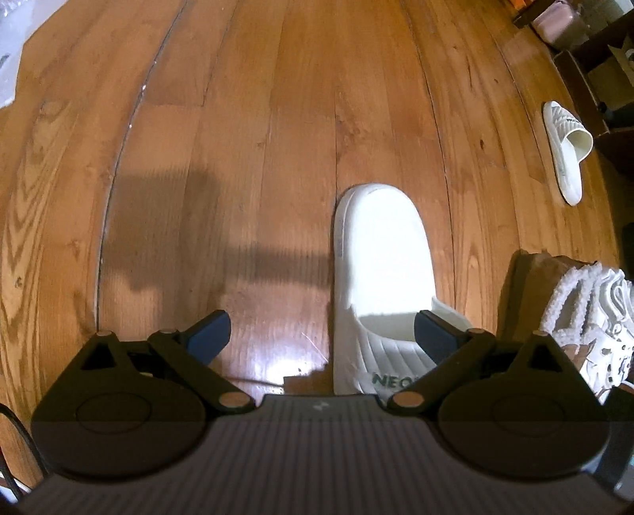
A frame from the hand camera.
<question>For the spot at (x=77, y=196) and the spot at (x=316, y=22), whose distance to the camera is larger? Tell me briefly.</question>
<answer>The spot at (x=316, y=22), by depth.</answer>
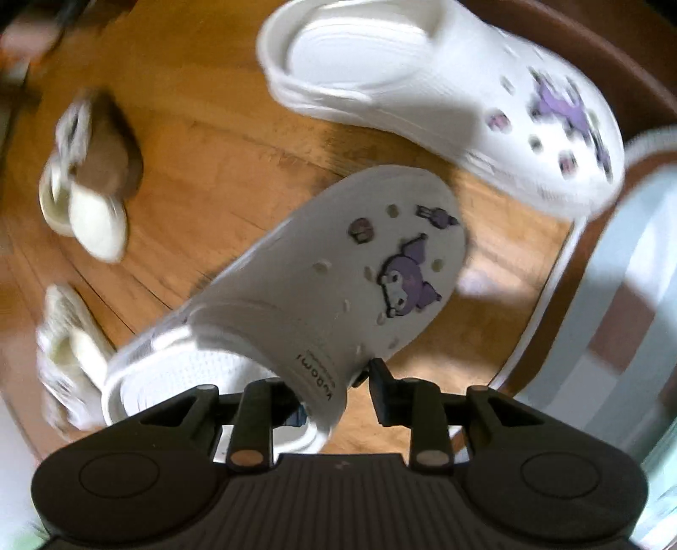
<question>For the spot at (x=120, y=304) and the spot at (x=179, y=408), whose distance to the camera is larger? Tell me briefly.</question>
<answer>The spot at (x=120, y=304), by depth.</answer>
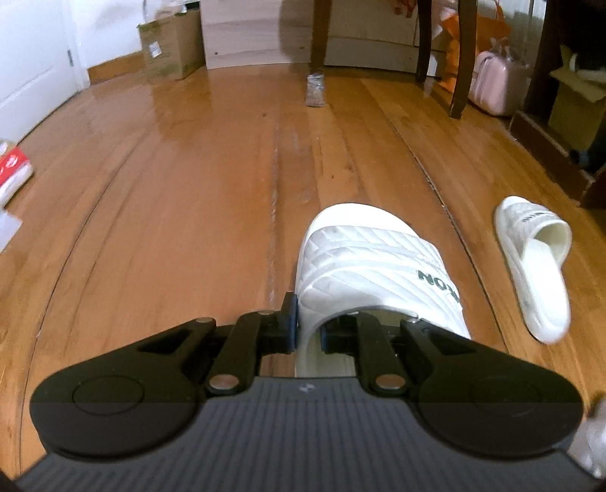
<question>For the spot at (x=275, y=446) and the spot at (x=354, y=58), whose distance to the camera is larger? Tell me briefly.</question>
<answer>The spot at (x=354, y=58), by depth.</answer>
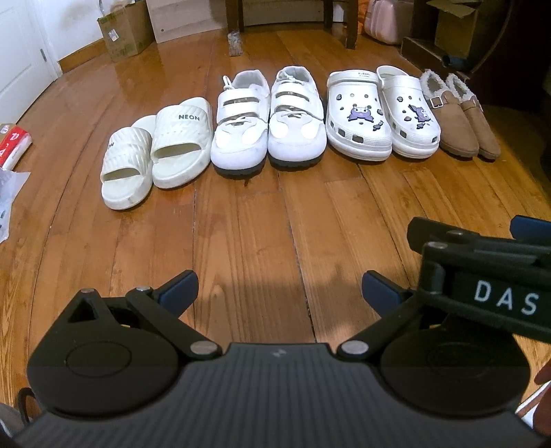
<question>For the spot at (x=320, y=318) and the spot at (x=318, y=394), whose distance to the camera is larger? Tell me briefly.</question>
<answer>The spot at (x=320, y=318), by depth.</answer>
